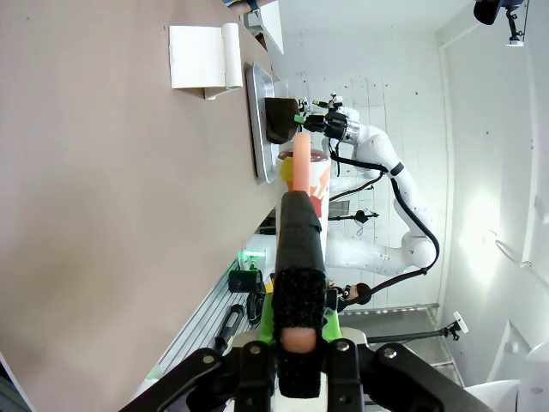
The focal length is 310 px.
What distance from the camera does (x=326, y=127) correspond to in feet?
3.318

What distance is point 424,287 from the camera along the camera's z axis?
4.158 meters

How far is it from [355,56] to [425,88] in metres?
1.018

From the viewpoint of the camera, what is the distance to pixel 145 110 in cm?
35.0

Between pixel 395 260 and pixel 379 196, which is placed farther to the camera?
pixel 379 196

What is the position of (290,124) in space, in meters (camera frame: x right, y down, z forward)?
(0.055, -0.294, 1.030)

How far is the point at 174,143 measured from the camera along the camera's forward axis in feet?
1.397

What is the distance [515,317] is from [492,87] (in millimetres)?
2111

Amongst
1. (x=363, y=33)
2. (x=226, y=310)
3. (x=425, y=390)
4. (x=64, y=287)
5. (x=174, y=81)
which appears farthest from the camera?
(x=363, y=33)

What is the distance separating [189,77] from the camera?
0.420m

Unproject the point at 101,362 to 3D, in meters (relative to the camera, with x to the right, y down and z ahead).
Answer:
(-0.166, 0.146, 0.243)

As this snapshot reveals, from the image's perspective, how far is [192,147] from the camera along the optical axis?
485 mm

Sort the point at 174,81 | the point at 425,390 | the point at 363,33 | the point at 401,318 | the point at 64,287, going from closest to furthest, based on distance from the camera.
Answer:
the point at 425,390, the point at 64,287, the point at 174,81, the point at 363,33, the point at 401,318

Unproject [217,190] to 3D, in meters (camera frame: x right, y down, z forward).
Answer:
(-0.107, -0.039, 0.583)

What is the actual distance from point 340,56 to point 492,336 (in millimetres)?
3799

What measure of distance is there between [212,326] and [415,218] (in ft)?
2.504

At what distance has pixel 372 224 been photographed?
4.069 metres

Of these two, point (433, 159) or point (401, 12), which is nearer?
point (401, 12)

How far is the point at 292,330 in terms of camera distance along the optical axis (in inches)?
4.14

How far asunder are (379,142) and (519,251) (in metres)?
2.106

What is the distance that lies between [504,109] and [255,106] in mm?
2562

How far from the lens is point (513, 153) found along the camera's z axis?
2097 millimetres
